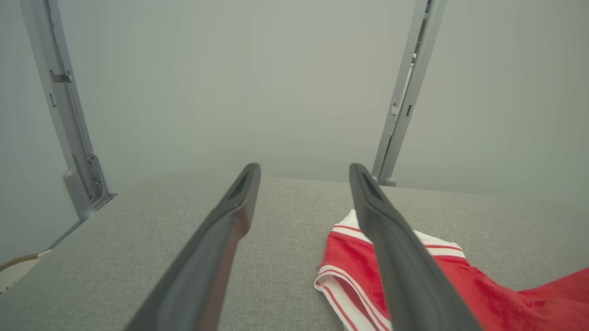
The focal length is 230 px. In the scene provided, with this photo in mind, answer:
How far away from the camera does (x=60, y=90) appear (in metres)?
0.650

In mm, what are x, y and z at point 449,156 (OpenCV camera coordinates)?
(535, -5, 757)

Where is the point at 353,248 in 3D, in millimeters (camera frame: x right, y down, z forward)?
(76, 114, 281)

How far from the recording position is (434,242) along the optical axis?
278 mm

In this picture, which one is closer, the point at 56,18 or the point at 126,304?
the point at 126,304

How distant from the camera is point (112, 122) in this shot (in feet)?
2.356

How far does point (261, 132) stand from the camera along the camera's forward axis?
733 millimetres

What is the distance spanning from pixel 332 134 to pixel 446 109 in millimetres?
360

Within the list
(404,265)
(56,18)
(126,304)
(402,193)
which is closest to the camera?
(404,265)

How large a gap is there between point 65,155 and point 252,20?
65.8 centimetres

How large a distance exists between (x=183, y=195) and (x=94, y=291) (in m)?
0.185

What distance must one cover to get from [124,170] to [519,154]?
1.389 metres

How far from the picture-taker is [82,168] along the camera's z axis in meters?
0.758

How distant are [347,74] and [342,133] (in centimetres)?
18.1

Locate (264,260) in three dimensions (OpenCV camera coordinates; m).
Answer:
(-0.036, 0.129, 0.279)

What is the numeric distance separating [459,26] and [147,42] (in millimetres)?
868

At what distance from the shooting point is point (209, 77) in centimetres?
66.1

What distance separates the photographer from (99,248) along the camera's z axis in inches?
11.10

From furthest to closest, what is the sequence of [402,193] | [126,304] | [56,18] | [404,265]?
[56,18]
[402,193]
[126,304]
[404,265]

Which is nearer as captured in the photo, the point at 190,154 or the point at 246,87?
the point at 246,87

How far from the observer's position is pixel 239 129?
2.392 feet

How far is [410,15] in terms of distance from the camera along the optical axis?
595 mm

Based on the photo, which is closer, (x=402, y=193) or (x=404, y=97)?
(x=402, y=193)
